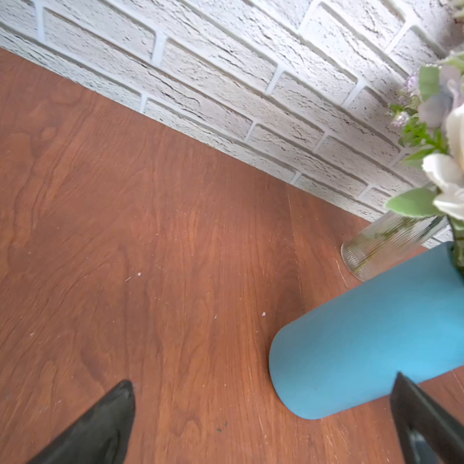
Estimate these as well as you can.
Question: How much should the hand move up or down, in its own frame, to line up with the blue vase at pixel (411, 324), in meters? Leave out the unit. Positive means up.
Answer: -0.047

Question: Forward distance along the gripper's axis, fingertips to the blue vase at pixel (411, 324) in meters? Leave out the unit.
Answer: 0.081

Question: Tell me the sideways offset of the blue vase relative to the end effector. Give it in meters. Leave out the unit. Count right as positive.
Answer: +0.109

